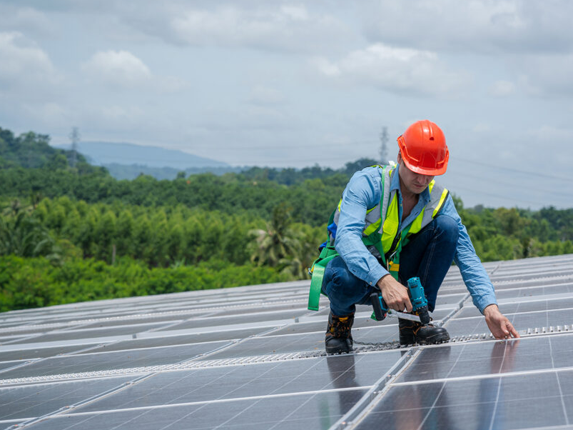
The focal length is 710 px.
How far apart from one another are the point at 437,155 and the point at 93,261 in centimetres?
6643

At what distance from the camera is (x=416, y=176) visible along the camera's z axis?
4.60 metres

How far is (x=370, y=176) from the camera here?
4.78 m

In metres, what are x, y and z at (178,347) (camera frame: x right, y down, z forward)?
(-1.01, 1.23, 6.60)

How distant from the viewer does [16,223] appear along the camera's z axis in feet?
177

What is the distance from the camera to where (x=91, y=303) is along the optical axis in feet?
63.3

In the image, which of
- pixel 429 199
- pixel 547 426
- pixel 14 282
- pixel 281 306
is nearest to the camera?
pixel 547 426

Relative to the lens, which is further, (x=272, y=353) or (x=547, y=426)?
(x=272, y=353)

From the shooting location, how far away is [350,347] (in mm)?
4961

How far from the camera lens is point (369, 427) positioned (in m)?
2.79

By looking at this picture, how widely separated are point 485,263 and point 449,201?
1531 cm

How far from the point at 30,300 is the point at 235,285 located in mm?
23972

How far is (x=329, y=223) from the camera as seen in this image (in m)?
5.13

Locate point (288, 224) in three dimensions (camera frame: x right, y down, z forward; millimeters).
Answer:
(205, 877, 64043)

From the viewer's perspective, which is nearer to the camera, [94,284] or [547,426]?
[547,426]

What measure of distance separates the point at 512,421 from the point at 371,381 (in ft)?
3.80

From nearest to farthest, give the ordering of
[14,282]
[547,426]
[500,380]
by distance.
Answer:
[547,426] < [500,380] < [14,282]

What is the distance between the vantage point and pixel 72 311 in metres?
16.0

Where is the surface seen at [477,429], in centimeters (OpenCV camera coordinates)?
(70, 79, 255)

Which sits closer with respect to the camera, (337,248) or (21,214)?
(337,248)

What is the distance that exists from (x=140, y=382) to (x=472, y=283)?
2.34 metres

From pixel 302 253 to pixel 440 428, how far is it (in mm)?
57919

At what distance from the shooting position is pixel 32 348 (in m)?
8.28
